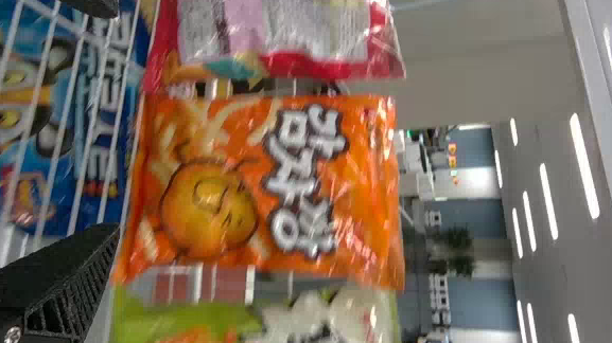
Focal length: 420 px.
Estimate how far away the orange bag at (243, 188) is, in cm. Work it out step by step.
Actual span: about 21.6 cm
Edge pixels: (133, 184), (397, 194)
Span in pixels = sqrt((397 - 133)^2 + (194 - 184)^2) = 264 px
Depth = focal length * actual span / span in pixels = 420 * 21.6 / 264 = 34.4 cm
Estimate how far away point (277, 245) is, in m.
0.315
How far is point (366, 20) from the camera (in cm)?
38.9
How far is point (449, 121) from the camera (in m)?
2.110
